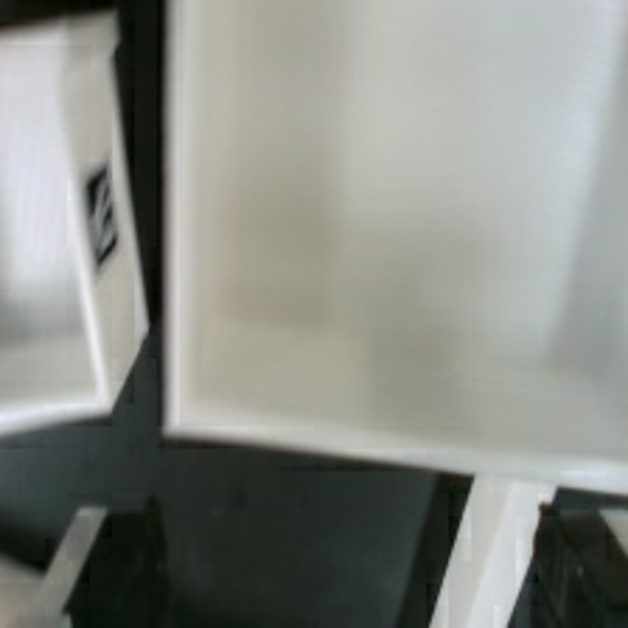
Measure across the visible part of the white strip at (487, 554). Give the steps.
True size ≈ 3.8 cm
Edge pixels: (455, 544), (525, 567)
Size in the image = √((525 − 455)² + (567 − 544)²) = 74 px
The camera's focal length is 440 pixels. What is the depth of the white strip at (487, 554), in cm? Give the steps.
Depth = focal length × true size ÷ size in the image = 440 × 3.8 ÷ 74 = 22.6 cm
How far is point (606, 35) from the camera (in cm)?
19.2
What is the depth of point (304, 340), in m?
0.226
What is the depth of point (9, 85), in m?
0.199
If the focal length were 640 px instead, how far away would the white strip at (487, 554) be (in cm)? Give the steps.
Depth = focal length × true size ÷ size in the image = 640 × 3.8 ÷ 74 = 32.9 cm
